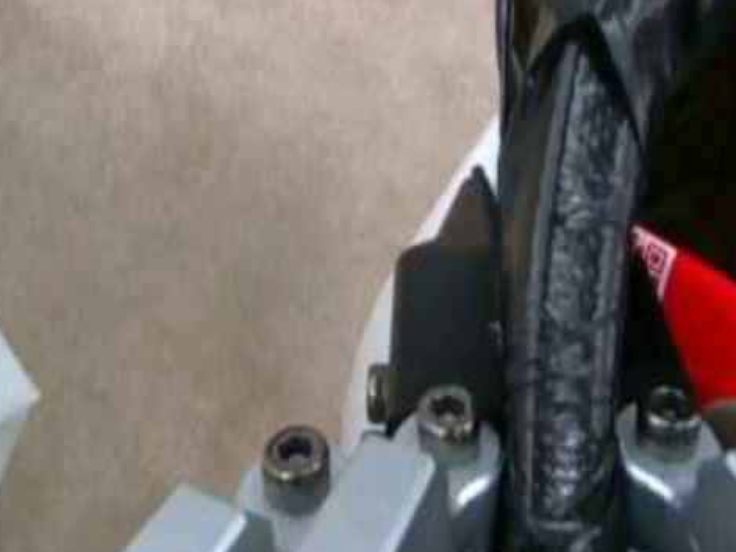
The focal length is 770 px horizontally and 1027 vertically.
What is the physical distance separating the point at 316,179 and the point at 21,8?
32.7cm

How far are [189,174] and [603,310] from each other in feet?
2.35

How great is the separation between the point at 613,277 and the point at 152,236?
0.67m

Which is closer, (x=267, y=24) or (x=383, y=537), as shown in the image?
(x=383, y=537)

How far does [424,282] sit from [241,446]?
21.71 inches

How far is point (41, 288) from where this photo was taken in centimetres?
65.4

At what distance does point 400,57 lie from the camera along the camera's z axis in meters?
0.99

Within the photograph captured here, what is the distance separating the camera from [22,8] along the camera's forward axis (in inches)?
31.66

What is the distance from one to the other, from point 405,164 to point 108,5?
1.160 feet

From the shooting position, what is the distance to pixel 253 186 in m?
0.79

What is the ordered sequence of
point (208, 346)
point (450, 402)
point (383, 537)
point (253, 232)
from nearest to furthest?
1. point (383, 537)
2. point (450, 402)
3. point (208, 346)
4. point (253, 232)

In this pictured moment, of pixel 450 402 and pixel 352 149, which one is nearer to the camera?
pixel 450 402

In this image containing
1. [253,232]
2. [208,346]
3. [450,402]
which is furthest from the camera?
[253,232]

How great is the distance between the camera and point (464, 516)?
91 mm

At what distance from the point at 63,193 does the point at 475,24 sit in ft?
2.07

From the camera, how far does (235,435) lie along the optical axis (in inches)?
25.48

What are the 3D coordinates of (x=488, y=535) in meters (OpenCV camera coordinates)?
(0.015, 0.024, 0.094)

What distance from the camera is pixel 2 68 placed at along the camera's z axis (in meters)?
0.76

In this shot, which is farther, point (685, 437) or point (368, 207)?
point (368, 207)

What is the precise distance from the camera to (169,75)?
2.720 ft

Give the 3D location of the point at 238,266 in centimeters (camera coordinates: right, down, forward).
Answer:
(-12.1, -0.7, 73.5)

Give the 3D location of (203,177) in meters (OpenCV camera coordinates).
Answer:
(-0.162, -0.075, 0.776)

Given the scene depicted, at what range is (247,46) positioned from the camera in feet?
2.95
